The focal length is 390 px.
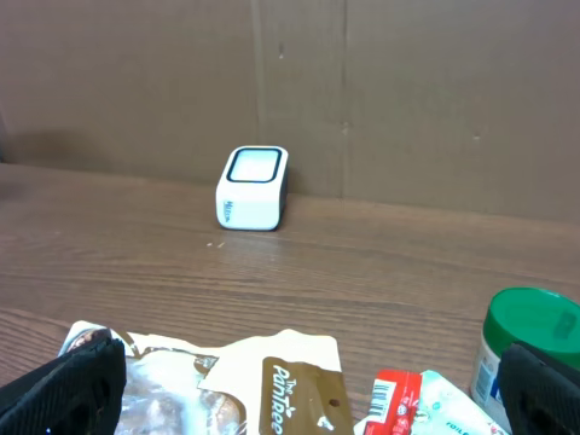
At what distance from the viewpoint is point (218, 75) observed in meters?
0.645

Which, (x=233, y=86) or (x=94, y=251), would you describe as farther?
(x=233, y=86)

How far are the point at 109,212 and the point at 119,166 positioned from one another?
212mm

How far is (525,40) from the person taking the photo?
46.5 centimetres

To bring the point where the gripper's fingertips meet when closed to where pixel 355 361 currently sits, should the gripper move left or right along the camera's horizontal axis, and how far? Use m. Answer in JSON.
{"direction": "right", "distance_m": 0.050}

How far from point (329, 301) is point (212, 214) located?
277 mm

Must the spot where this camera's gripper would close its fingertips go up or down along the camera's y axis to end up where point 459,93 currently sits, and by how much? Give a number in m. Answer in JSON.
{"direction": "up", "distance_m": 0.203}

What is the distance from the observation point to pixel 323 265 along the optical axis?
0.466 m

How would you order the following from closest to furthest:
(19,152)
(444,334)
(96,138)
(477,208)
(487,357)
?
1. (487,357)
2. (444,334)
3. (477,208)
4. (96,138)
5. (19,152)

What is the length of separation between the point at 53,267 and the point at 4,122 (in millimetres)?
595

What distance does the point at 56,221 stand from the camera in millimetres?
613

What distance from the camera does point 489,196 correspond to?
55.8cm

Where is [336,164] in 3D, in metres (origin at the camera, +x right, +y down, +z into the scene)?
(0.076, -0.085, 0.630)

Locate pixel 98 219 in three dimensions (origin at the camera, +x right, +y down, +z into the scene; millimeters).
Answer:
(-292, 3, 615)

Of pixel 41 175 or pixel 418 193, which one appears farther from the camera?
pixel 41 175

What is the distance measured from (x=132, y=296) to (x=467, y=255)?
0.389m

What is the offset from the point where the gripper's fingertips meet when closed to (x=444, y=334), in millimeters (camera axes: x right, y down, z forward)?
(136, 73, 256)

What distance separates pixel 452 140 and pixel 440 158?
0.031 metres

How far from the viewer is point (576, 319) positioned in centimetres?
24.2

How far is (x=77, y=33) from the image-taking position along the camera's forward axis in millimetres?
721

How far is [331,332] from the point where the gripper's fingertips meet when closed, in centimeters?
27.9

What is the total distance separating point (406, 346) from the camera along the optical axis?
0.340m

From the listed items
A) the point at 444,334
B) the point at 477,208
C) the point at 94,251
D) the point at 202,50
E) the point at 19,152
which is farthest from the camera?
the point at 19,152

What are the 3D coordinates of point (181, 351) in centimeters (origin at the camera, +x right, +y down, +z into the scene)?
(-9.1, 11.4, 33.9)

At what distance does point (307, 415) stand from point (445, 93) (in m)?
0.448

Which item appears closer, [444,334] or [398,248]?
[444,334]

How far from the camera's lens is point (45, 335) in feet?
1.249
